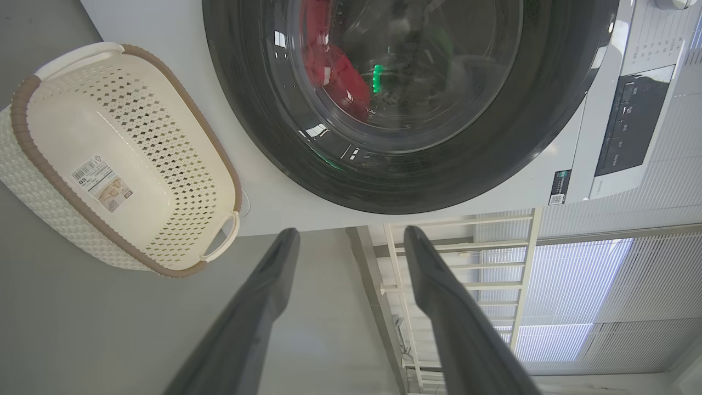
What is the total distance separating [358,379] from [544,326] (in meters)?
1.380

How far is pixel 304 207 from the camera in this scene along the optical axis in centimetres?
51.0

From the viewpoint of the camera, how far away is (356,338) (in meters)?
1.355

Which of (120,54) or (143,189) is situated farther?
(143,189)

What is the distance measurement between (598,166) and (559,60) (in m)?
0.201

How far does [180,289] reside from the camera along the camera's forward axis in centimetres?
49.0

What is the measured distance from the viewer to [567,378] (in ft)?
6.630

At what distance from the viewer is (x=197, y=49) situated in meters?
0.379

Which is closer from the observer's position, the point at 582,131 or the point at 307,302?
the point at 582,131

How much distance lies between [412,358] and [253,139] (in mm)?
2323

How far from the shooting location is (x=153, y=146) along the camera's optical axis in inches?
17.85

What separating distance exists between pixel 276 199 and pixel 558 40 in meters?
0.472

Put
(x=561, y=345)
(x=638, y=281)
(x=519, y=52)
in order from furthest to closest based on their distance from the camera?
(x=561, y=345), (x=638, y=281), (x=519, y=52)

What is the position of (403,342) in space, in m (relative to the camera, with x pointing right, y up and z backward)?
(0.426, -1.162, -2.036)

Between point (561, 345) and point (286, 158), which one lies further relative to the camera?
point (561, 345)

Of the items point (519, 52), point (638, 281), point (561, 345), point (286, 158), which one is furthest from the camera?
point (561, 345)

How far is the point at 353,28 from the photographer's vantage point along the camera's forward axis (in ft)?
1.348

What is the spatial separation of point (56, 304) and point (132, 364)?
5.80 inches

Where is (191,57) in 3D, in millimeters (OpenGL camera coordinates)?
(-234, 200, -387)

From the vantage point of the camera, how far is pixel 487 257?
1535 mm

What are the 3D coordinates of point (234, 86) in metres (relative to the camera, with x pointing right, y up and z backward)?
(-0.156, 0.144, -0.360)

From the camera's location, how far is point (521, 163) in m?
0.350

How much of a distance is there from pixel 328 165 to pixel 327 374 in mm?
953
